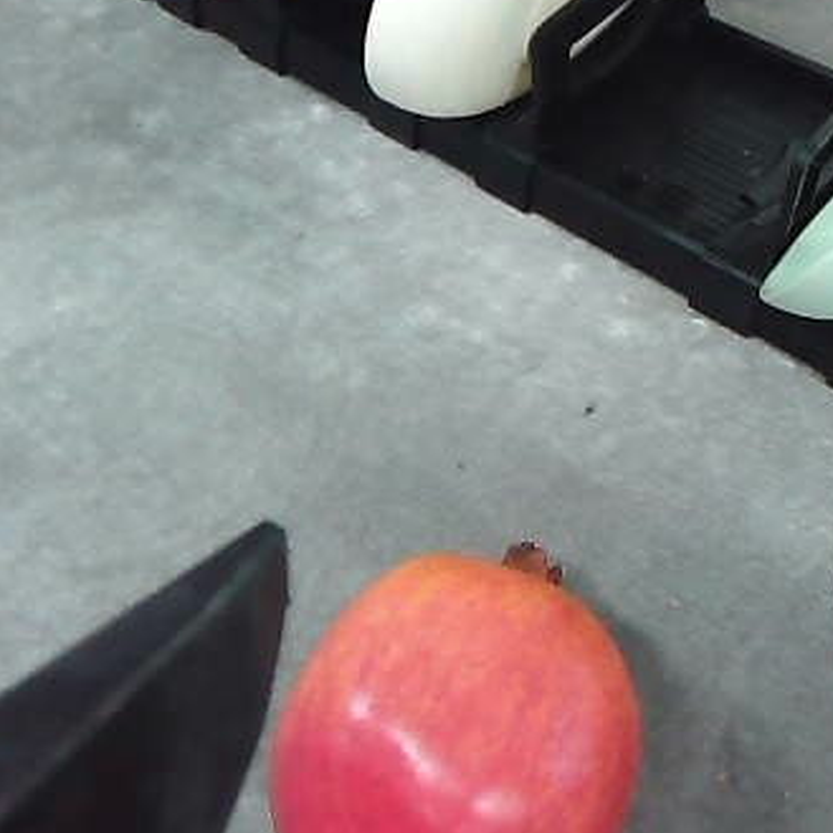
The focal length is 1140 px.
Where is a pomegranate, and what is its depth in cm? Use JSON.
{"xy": [459, 727], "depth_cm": 22.8}
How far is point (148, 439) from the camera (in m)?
0.349
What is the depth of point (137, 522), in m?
0.331
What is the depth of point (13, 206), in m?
0.412
